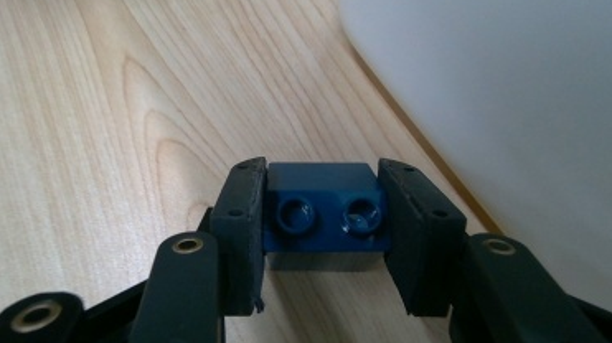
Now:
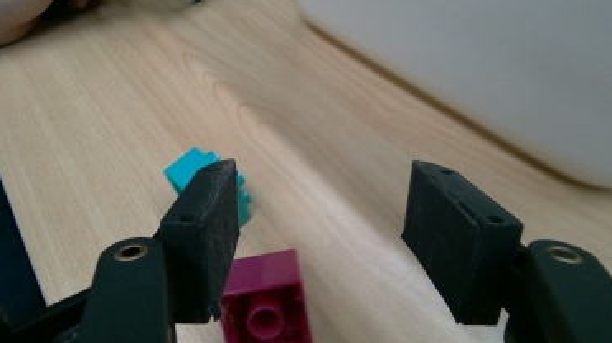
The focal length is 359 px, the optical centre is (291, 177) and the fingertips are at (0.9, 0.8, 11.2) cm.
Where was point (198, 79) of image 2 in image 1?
[136, 125]
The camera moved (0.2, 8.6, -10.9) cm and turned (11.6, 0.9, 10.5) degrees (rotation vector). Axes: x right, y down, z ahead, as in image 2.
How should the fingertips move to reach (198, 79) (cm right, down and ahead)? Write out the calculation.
Same point in image 1: (136, 125)
Lens distortion: small
With the camera's turn undone = (136, 125) rotated by (-11.6, -0.9, -10.5) degrees = (129, 227)
Shift in y = 227 - 79 = 148 px
Pixels from centre = 227 - 177 = 50 px
Depth = (focal length · move down - pixels from centre · move ahead) / shift = (359 · 8.6 - 50 · (-10.9)) / 148 = (3087.4 - (-545)) / 148 = 3632.4 / 148 = 24.5 cm
Right of the camera = (x - centre x) · depth / focal length = (198 - 291) · 24.5 / 359 = -6.3 cm
Down from the camera = (y - centre y) · depth / focal length = (79 - 177) · 24.5 / 359 = -6.7 cm
Offset = (right, down, depth) - fingertips = (-6.3, -6.7, 24.5) - (0.9, 0.8, 11.2) = (-7.2, -7.5, 13.3) cm
Between the fingers? no
